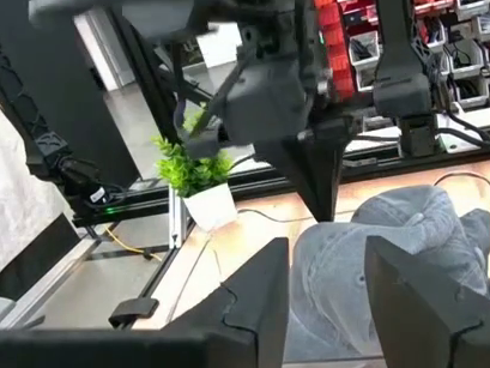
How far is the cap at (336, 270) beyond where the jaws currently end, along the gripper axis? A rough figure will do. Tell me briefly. Still 10 cm.
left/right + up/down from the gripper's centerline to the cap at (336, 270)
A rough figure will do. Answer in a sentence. Adjust 2 cm to the right and 7 cm down.
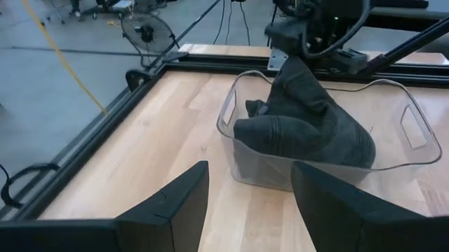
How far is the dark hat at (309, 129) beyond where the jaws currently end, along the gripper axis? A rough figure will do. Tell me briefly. Still 17 cm.
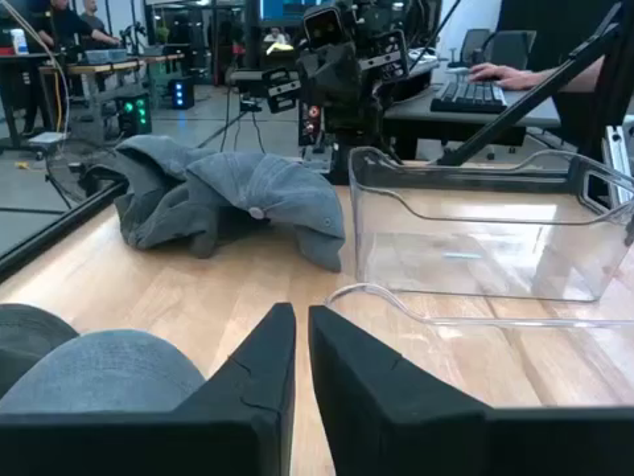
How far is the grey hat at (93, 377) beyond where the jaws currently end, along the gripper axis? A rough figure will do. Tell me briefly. Still 10 cm.
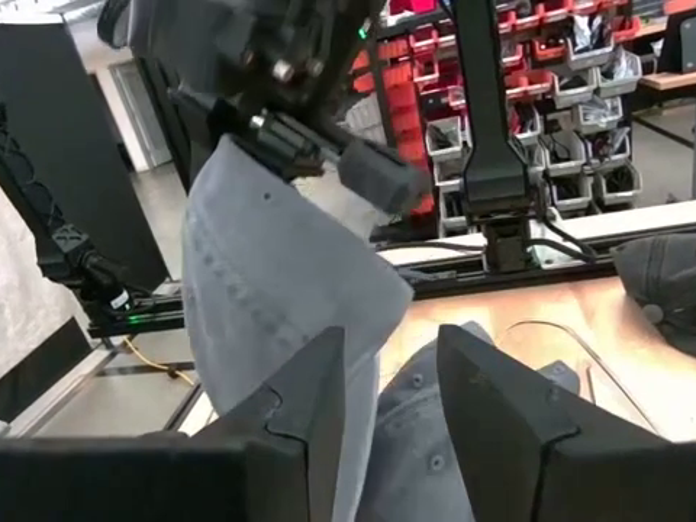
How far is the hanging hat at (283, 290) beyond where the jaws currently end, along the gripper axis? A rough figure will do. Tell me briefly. Still 8 cm.
